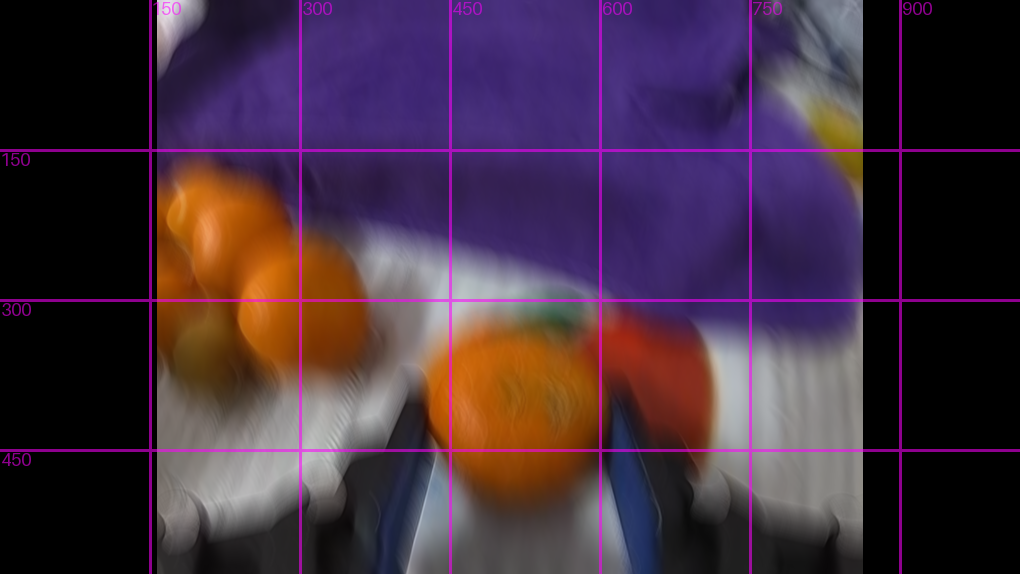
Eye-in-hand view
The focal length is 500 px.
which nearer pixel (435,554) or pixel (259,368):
pixel (435,554)
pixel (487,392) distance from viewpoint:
102 mm
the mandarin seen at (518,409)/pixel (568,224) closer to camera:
the mandarin seen at (518,409)
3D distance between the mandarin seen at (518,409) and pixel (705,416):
58 mm
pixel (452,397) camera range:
104 mm
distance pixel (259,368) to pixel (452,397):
79 mm
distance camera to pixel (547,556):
107 mm
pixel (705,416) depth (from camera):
124 mm
